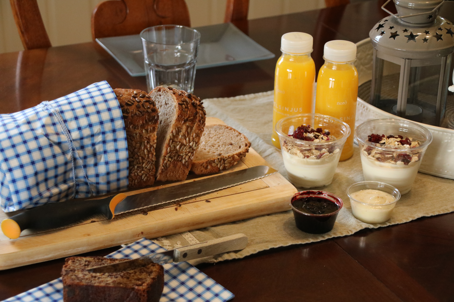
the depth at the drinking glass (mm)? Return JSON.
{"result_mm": 1048}
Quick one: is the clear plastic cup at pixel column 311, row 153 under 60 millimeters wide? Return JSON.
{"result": false}
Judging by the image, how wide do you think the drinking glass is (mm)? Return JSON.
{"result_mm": 78}
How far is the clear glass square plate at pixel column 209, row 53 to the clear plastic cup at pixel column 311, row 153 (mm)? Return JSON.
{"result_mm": 401}
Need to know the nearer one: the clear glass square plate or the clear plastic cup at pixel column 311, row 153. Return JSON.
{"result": "clear plastic cup"}
